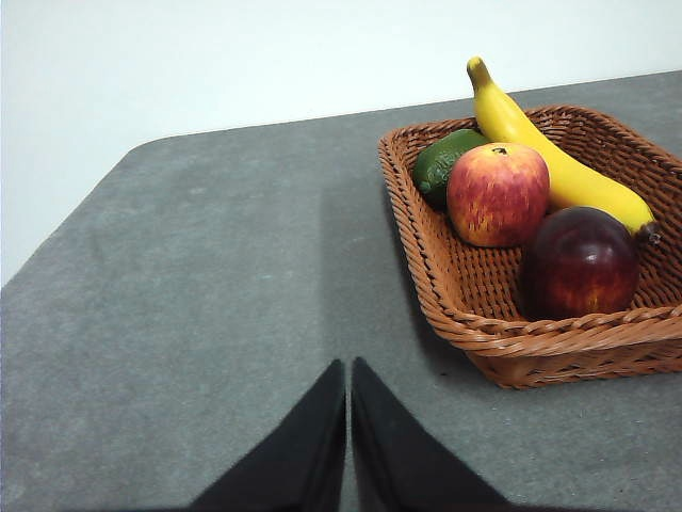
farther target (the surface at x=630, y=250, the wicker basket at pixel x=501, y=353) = the surface at x=630, y=250
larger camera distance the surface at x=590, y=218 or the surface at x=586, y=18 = the surface at x=586, y=18
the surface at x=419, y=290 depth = 0.243 m
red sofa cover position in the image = not found
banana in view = 1
